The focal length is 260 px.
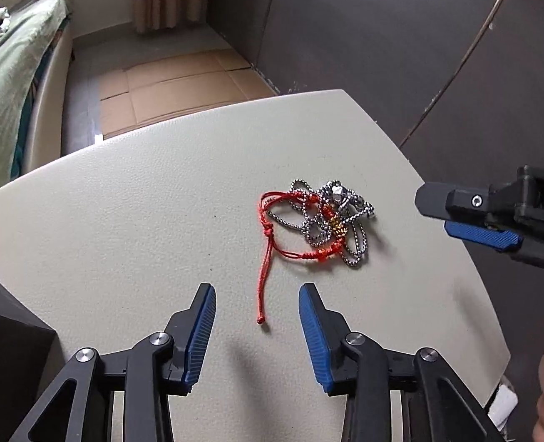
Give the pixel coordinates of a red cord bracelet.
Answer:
(274, 226)

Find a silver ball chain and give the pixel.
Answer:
(353, 242)

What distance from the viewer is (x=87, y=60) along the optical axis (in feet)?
2.899

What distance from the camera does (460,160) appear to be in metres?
0.448

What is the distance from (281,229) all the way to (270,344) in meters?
0.073

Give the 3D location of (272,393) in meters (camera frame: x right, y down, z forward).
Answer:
(0.001, 0.096, 0.120)

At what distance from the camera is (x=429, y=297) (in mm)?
168

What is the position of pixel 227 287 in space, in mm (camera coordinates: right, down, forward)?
(-25, 39, 144)

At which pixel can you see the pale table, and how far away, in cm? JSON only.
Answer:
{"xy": [137, 205], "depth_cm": 15.3}

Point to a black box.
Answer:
[0, 309]

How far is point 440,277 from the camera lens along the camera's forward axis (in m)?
0.178

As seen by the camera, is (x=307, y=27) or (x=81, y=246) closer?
(x=81, y=246)

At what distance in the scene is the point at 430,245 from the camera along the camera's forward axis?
0.190 m

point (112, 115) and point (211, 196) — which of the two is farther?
point (112, 115)

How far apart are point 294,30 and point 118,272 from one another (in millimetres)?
928

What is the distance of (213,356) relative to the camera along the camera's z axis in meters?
0.123

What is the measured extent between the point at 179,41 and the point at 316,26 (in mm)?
852

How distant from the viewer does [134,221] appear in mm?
147

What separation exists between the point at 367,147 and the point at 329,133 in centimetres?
4.0

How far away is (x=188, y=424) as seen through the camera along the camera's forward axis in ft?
0.330

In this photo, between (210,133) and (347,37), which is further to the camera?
(347,37)
